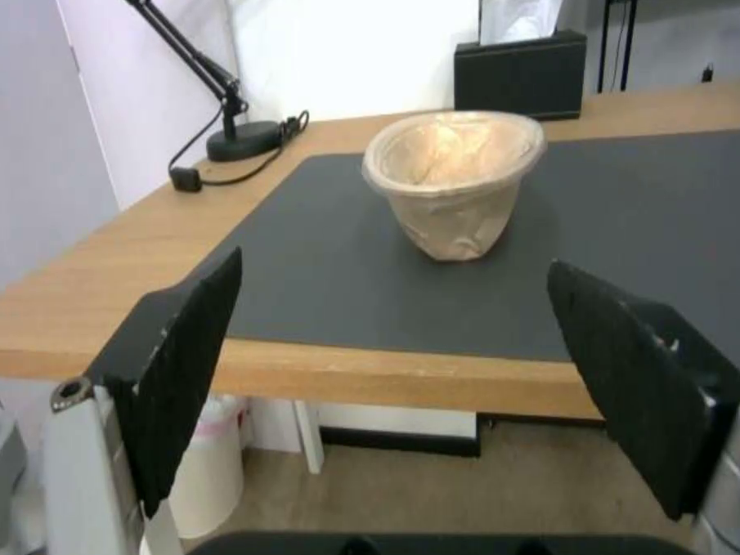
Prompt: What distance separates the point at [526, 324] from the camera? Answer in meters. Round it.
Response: 0.27 m

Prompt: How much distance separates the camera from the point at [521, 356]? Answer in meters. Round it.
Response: 0.25 m

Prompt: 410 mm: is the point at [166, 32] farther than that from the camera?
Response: yes

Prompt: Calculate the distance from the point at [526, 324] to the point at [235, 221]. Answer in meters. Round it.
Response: 0.35 m

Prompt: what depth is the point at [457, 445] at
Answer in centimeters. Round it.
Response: 120 cm

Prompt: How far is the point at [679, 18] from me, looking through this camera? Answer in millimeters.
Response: 2379 mm

